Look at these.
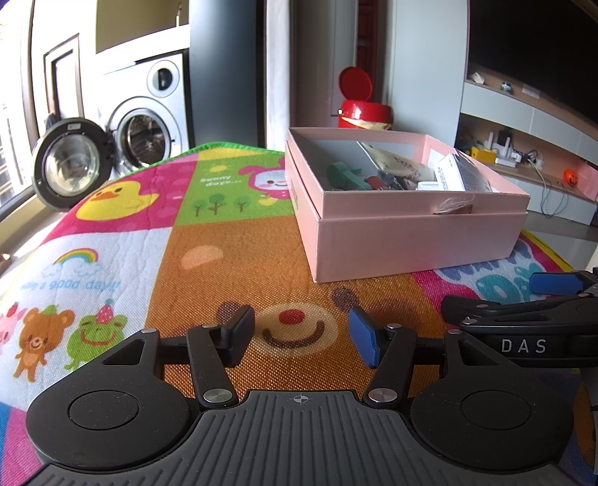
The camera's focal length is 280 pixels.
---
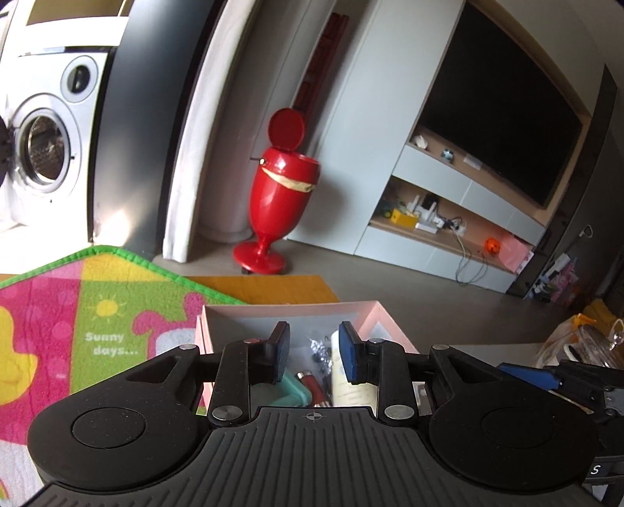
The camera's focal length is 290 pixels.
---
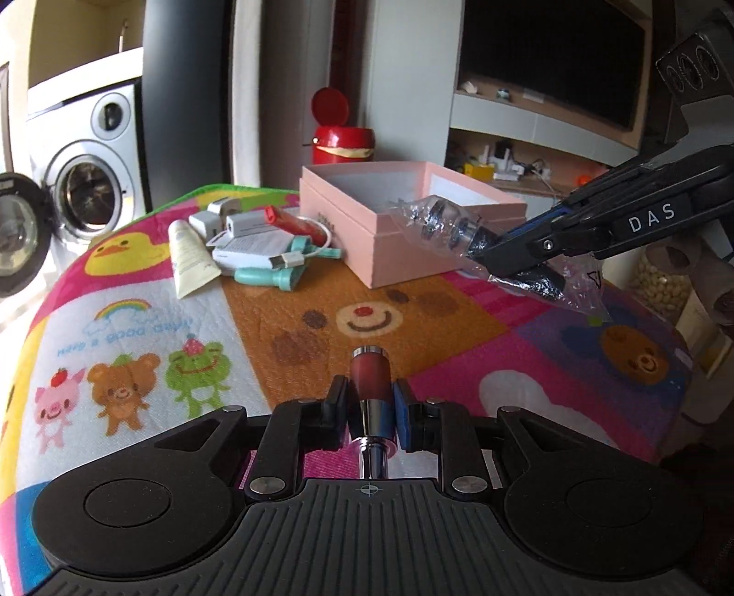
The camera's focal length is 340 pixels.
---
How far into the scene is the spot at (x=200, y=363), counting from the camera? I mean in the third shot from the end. 75 millimeters
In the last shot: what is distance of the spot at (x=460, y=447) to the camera 75 millimeters
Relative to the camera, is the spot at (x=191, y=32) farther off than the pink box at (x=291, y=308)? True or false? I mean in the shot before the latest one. true
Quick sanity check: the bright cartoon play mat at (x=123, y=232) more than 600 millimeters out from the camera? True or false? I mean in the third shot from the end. false
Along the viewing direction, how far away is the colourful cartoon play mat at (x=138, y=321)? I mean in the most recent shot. 230 millimeters
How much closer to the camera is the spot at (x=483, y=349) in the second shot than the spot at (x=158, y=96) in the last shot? 221 millimeters
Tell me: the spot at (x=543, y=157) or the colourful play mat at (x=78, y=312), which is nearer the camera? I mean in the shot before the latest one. the colourful play mat at (x=78, y=312)
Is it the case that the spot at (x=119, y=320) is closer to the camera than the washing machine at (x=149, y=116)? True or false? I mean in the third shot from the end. true
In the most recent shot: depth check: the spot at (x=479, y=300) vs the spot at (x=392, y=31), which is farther the spot at (x=392, y=31)
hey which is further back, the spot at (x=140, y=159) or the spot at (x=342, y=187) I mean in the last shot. the spot at (x=140, y=159)
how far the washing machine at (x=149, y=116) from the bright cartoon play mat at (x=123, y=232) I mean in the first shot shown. 1205 millimeters
